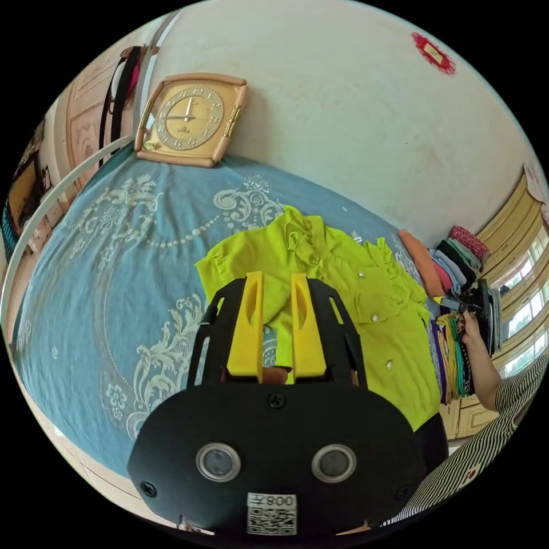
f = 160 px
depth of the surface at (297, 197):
600 millimeters
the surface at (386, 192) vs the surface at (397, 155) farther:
The surface at (386, 192)
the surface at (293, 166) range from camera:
693 millimeters
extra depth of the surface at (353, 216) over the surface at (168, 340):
465 millimeters
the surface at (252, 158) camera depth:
656 millimeters
